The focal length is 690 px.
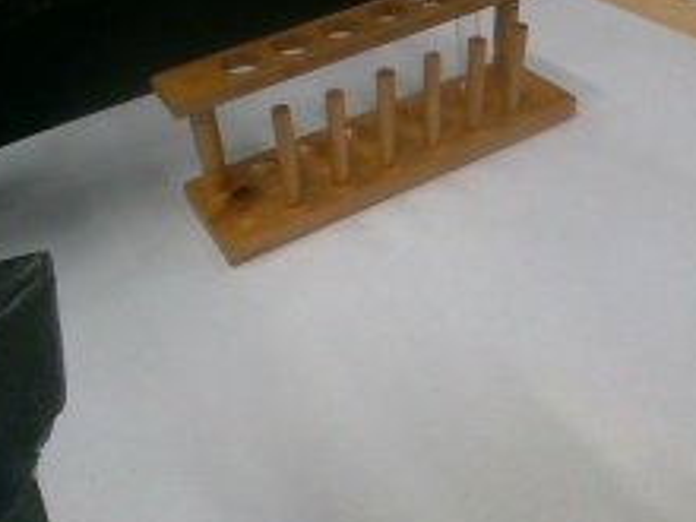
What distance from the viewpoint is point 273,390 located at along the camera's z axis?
304 mm

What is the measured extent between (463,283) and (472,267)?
13 mm

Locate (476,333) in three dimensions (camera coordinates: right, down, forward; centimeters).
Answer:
(5.8, 3.3, 31.8)

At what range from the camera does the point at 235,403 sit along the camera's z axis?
300 mm

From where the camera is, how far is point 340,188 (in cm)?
38.1

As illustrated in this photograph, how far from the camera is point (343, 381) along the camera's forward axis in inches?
12.00

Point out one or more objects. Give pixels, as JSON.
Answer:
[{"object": "rack", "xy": [368, 99]}]

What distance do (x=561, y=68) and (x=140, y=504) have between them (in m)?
0.393

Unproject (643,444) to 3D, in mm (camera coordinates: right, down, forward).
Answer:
(114, 71, 272)

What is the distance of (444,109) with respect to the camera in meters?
0.428

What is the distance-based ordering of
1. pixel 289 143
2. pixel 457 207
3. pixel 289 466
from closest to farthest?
pixel 289 466 < pixel 289 143 < pixel 457 207

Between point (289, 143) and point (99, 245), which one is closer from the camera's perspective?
point (289, 143)

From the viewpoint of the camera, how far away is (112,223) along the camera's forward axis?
39.8 cm

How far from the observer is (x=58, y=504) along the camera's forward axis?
0.890 feet

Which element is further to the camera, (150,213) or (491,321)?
(150,213)

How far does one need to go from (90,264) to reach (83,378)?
8.0 cm

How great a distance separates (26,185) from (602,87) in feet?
1.262

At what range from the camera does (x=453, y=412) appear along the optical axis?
289 mm
